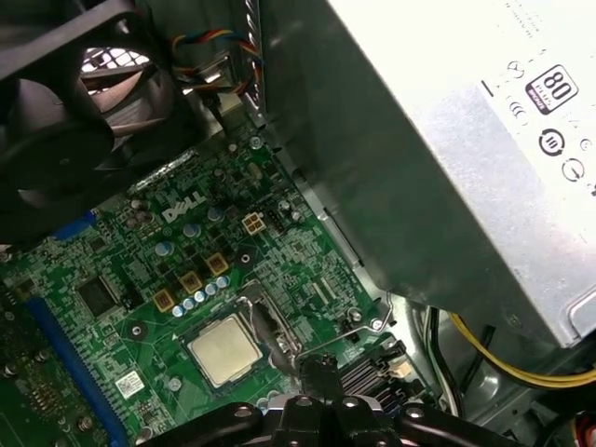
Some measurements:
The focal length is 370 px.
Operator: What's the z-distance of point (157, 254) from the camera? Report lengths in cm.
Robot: 20.3
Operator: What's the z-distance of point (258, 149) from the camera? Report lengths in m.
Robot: 0.221
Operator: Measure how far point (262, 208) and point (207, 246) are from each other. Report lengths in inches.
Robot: 1.5
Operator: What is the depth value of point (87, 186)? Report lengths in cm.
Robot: 15.5
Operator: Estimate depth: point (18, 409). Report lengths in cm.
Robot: 15.1
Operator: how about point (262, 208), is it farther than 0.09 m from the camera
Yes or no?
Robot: yes
